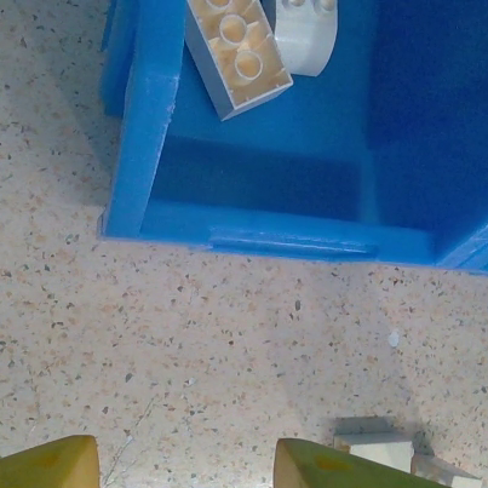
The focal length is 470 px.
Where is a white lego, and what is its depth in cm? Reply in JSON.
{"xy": [229, 35], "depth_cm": 20.7}
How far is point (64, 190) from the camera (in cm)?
21.5
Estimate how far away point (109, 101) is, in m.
0.204
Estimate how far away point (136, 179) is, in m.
0.141
